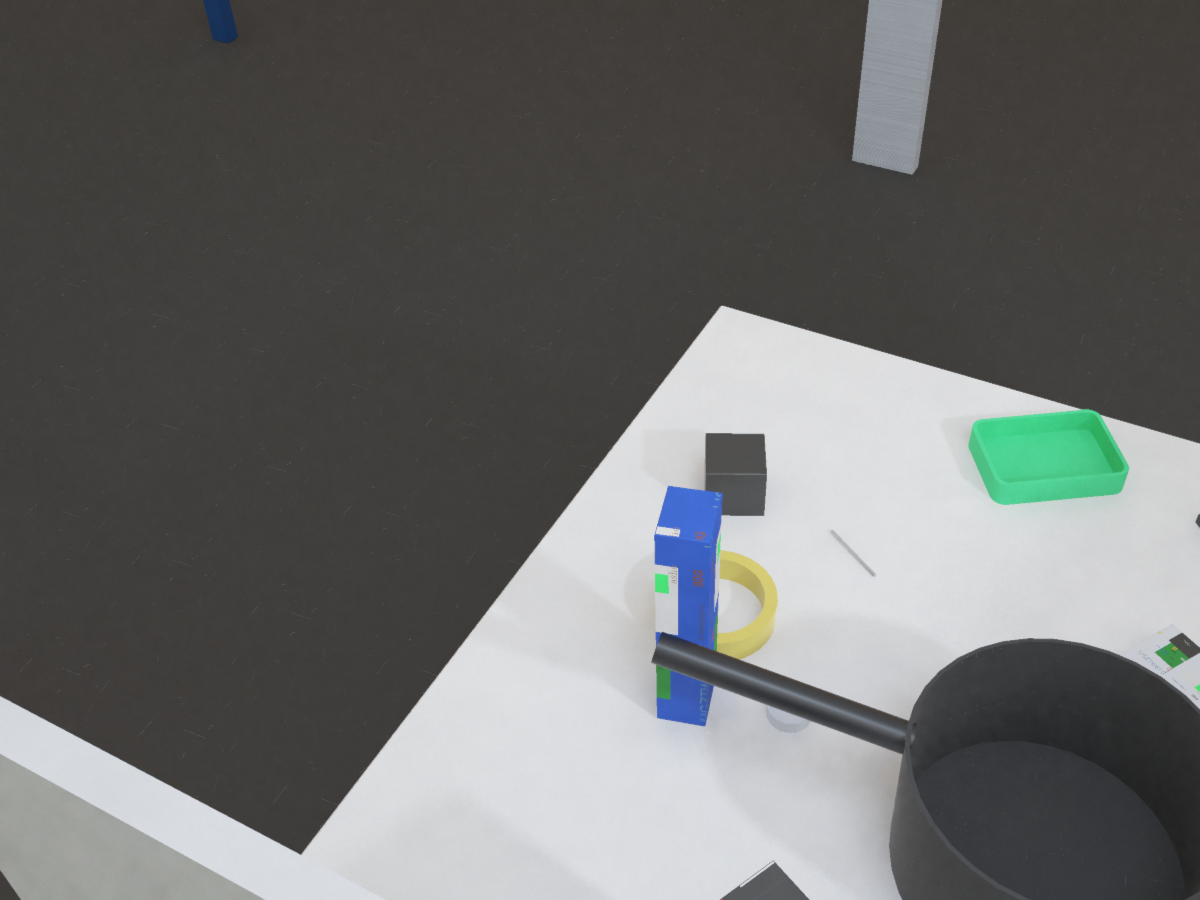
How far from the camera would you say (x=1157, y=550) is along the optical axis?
42.49 inches

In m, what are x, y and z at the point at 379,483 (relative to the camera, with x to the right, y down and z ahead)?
(-0.355, 0.054, 2.108)

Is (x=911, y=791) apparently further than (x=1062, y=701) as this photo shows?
No

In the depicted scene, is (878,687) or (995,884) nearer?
(995,884)

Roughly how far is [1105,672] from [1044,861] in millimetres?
133

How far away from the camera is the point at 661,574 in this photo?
864mm

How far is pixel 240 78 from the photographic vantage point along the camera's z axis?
3.129m

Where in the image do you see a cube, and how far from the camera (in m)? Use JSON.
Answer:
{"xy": [737, 471], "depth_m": 1.093}

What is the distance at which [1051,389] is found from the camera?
7.249ft

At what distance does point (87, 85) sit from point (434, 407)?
1.526m

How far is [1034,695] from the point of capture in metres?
0.911

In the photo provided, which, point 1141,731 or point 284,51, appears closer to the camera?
point 1141,731

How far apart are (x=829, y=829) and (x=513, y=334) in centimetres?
157.4

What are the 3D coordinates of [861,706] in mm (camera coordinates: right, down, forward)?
(167, 164, 836)

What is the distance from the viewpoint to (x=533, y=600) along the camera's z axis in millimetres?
1066

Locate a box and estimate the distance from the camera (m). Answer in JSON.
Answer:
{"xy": [687, 593], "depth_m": 0.871}

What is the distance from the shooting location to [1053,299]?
2.387m

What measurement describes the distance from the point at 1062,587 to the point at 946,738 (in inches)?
8.07

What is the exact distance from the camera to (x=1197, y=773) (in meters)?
0.843
